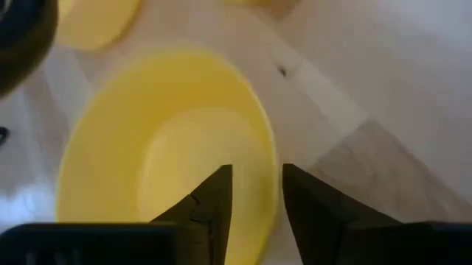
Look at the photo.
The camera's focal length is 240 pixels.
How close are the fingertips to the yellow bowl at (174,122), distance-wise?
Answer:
The yellow bowl at (174,122) is 69 millimetres away.
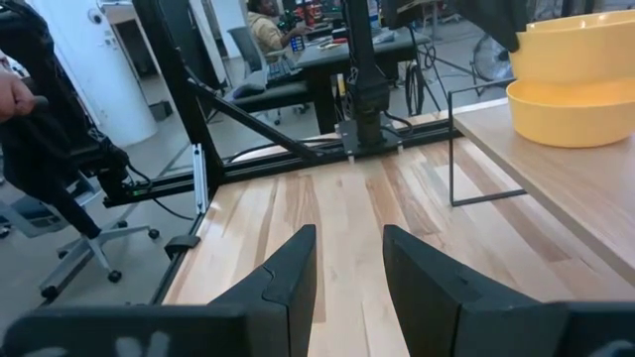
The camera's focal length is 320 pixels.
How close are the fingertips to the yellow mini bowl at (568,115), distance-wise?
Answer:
The yellow mini bowl at (568,115) is 282 millimetres away.
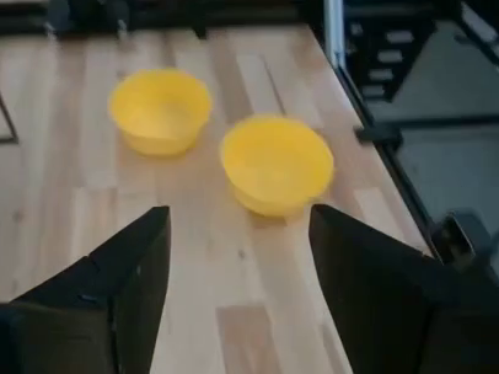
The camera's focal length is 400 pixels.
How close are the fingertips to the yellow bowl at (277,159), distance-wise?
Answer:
The yellow bowl at (277,159) is 371 millimetres away.
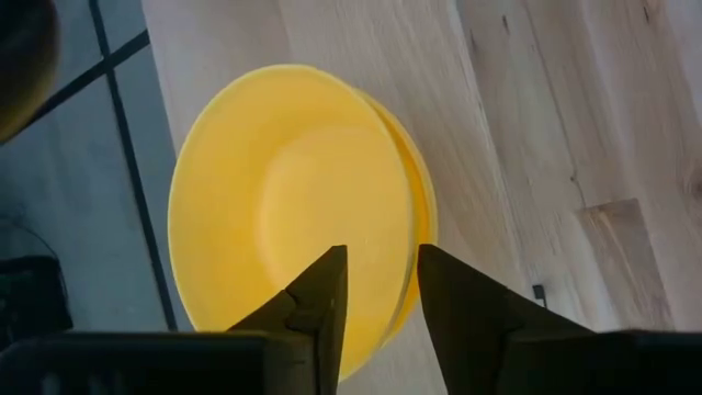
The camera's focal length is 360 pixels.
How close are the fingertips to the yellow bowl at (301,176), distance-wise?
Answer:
The yellow bowl at (301,176) is 79 millimetres away.
